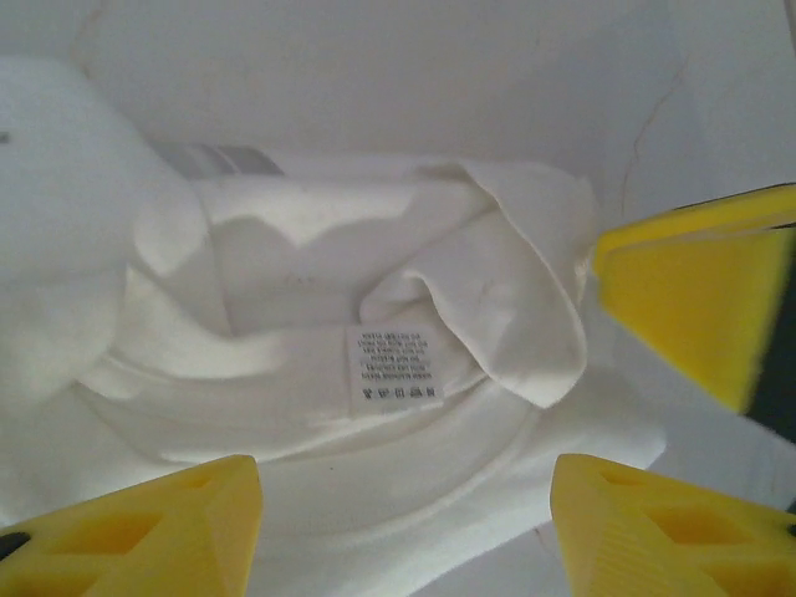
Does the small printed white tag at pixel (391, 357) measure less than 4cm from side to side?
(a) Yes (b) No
a
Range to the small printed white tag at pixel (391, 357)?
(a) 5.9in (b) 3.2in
a
